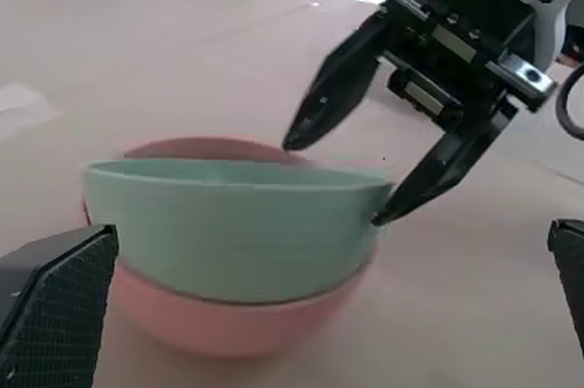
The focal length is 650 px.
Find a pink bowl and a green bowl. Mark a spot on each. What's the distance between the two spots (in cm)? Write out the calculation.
Pink bowl: pixel (224, 320), depth ≈ 24.0 cm
Green bowl: pixel (230, 229), depth ≈ 22.6 cm
Gap in the image plane ≈ 3.5 cm
Depth gap = 24.0 - 22.6 = 1.4 cm
Straight-line distance = √(gap in the image plane² + depth gap²) = √(3.5² + 1.4²) = 3.8 cm
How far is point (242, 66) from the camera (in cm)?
57.2
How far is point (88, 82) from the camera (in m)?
0.497
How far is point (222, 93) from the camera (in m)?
0.517
